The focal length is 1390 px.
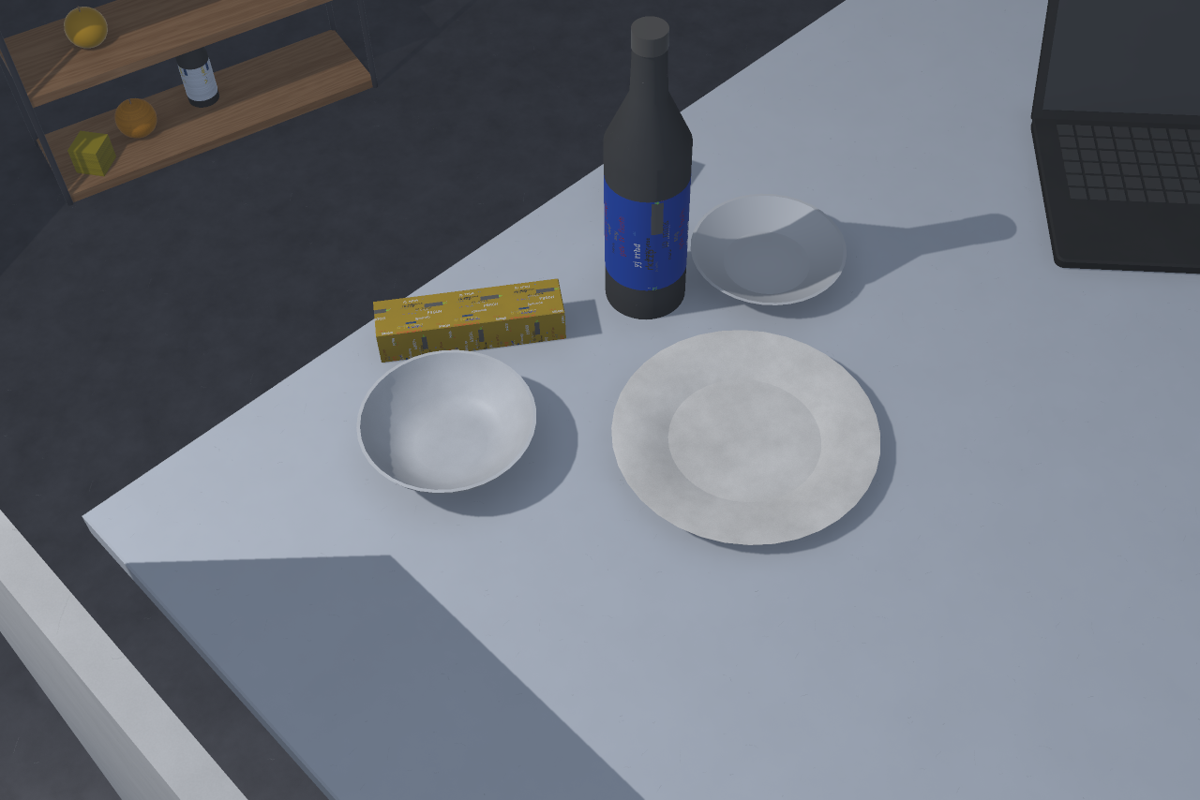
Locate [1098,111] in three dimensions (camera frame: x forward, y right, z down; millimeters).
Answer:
(1442, 517, -300)

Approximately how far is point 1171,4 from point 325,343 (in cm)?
130.2

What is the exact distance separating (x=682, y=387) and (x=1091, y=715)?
433mm

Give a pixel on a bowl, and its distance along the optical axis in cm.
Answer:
(446, 422), 122.3 cm

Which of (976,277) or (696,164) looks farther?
(696,164)

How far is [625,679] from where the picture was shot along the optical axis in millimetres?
1072

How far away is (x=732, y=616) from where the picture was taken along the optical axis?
3.623ft

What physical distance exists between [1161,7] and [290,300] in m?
1.365

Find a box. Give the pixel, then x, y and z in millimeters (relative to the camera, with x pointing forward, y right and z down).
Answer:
(470, 319), at (1252, -117, -72)

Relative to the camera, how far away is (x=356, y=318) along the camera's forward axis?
2.198 m

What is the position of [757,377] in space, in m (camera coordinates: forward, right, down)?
(1.249, 0.141, -0.020)

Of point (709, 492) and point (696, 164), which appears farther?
point (696, 164)

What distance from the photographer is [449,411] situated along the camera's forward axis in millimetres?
1230

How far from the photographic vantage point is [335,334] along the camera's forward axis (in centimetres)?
217.8

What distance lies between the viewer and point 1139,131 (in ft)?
4.704

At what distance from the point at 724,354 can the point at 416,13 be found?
1.658m

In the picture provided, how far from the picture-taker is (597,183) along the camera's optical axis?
1.416 meters

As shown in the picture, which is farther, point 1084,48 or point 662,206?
point 1084,48

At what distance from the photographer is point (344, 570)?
44.69 inches
